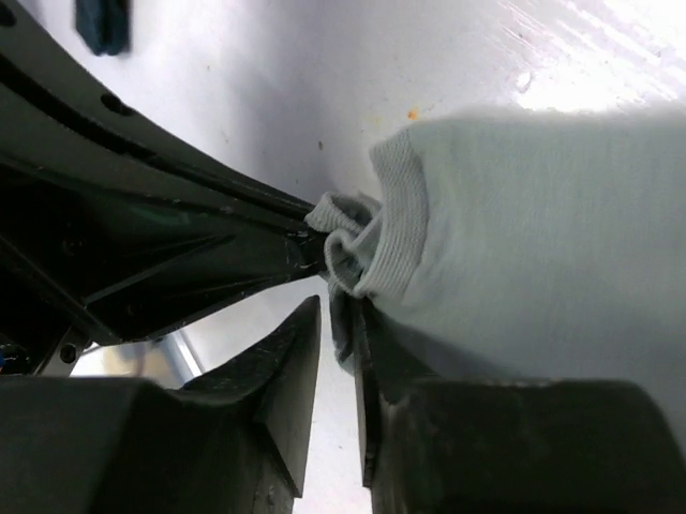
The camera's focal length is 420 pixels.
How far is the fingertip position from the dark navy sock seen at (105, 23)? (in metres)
0.244 metres
